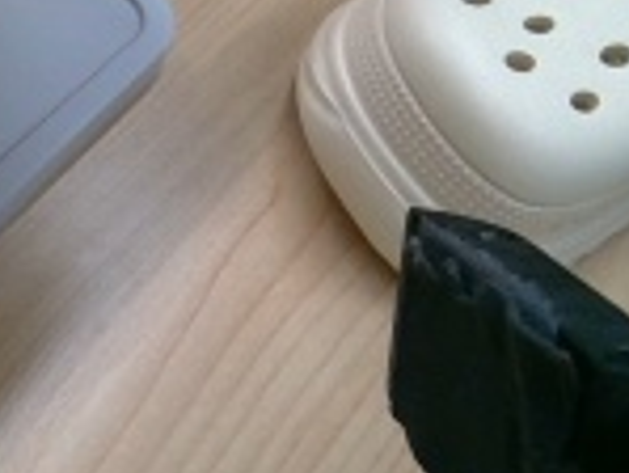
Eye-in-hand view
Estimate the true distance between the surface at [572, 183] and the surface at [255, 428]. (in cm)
I get 10.1 centimetres.

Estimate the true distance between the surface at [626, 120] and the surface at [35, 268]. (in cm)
I get 15.7 centimetres.

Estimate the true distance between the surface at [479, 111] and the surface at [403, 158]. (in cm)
I get 2.3 centimetres.

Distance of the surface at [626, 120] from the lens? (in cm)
I'd say 26.0 centimetres.

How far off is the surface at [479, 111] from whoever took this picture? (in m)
Approximately 0.246 metres.

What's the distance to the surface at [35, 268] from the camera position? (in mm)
234 millimetres.

